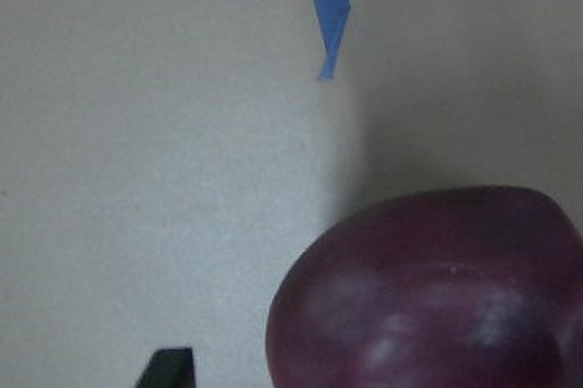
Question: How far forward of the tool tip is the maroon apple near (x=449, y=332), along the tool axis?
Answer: About 0.006 m.

